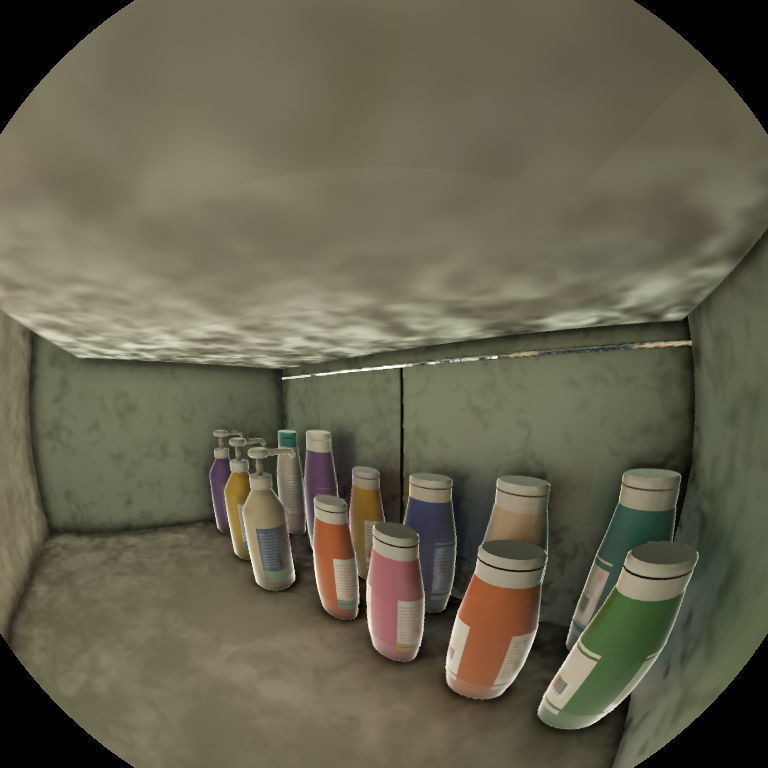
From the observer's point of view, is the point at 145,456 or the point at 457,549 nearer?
the point at 457,549

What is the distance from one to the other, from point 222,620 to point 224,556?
150 millimetres

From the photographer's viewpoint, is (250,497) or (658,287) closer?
(658,287)

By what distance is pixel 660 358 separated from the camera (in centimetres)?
15.4

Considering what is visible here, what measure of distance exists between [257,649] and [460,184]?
1.190 ft

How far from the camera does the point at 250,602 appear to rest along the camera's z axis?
0.232m

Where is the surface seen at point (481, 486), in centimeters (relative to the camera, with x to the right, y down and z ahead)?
(10.6, 11.2, 27.4)

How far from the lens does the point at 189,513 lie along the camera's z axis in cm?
40.1

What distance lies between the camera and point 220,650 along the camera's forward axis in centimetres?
14.3

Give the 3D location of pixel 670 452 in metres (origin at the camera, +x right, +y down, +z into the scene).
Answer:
(0.252, 0.060, 0.143)

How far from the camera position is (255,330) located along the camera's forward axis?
0.756ft

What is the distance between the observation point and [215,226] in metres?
0.074

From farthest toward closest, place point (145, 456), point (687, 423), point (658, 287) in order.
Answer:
1. point (145, 456)
2. point (687, 423)
3. point (658, 287)

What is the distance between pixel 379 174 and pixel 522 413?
9.82 inches

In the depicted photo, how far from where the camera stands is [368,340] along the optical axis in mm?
295

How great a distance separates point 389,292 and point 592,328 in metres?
0.195

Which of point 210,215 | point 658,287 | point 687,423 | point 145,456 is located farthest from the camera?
point 145,456

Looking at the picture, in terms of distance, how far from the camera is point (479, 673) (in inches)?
4.33

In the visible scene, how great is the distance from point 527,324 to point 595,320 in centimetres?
6.3

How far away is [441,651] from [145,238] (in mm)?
365

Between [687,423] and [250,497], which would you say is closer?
[687,423]

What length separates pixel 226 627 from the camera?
178mm

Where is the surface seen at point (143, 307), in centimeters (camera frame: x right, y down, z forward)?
(-16.6, -5.3, 13.4)
